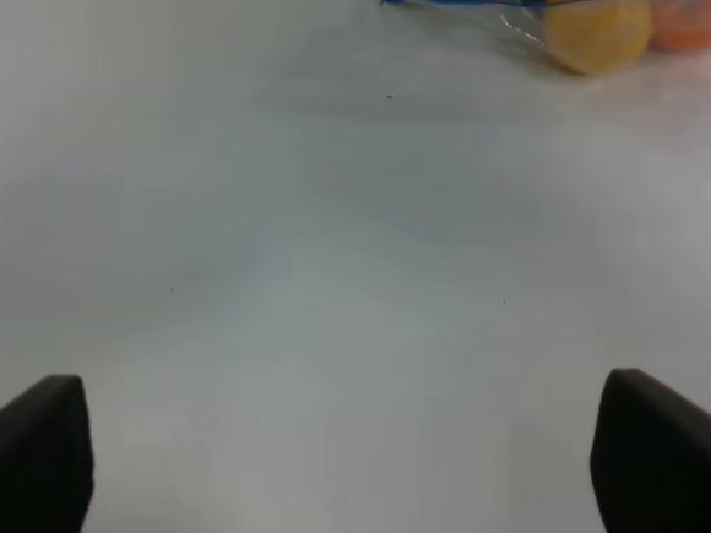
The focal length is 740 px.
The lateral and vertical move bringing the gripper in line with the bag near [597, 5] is 0.16 m to the right and 0.03 m up.
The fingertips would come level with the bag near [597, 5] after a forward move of 0.36 m.
